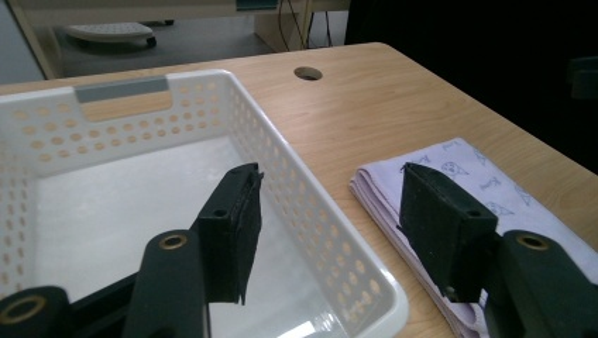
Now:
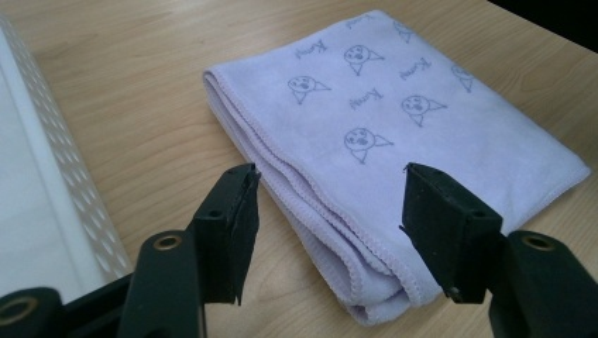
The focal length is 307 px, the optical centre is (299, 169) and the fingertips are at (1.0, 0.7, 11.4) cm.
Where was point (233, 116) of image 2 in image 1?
[381, 200]
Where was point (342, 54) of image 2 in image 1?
[440, 166]
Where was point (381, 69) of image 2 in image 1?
[467, 181]
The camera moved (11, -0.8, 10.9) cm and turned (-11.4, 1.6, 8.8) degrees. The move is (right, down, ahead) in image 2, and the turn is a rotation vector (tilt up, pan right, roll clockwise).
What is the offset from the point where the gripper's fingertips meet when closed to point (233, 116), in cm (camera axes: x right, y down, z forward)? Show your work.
In image 1: (381, 200)
Lens distortion: small
With the camera's turn undone = (381, 200) rotated by (11.4, -1.6, -8.8) degrees = (371, 127)
Shift in x = 371 − 233 = 138 px
Pixels from centre = 371 − 299 = 72 px
Depth = (focal length × move right − pixels from centre × move ahead) / shift = (307 × 11 − 72 × 10.9) / 138 = (3377 − 784.8) / 138 = 2592.2 / 138 = 18.8 cm
Right of the camera = (x − centre x) × depth / focal length = (233 − 299) × 18.8 / 307 = -4.0 cm
Down from the camera = (y − centre y) × depth / focal length = (116 − 169) × 18.8 / 307 = -3.2 cm
Offset = (right, down, depth) − fingertips = (-4.0, -3.2, 18.8) − (1.0, 0.7, 11.4) = (-5.0, -3.9, 7.4) cm
Would closing now pinch that exact spot? no
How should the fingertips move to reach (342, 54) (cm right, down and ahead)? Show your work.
In image 1: (440, 166)
Lens distortion: small
With the camera's turn undone = (440, 166) rotated by (11.4, -1.6, -8.8) degrees = (427, 83)
Shift in x = 427 − 342 = 85 px
Pixels from centre = 427 − 299 = 128 px
Depth = (focal length × move right − pixels from centre × move ahead) / shift = (307 × 11 − 128 × 10.9) / 85 = (3377 − 1395.2) / 85 = 1981.8 / 85 = 23.3 cm
Right of the camera = (x − centre x) × depth / focal length = (342 − 299) × 23.3 / 307 = 3.3 cm
Down from the camera = (y − centre y) × depth / focal length = (54 − 169) × 23.3 / 307 = -8.7 cm
Offset = (right, down, depth) − fingertips = (3.3, -8.7, 23.3) − (1.0, 0.7, 11.4) = (2.3, -9.4, 11.9) cm
Would closing now pinch that exact spot? no
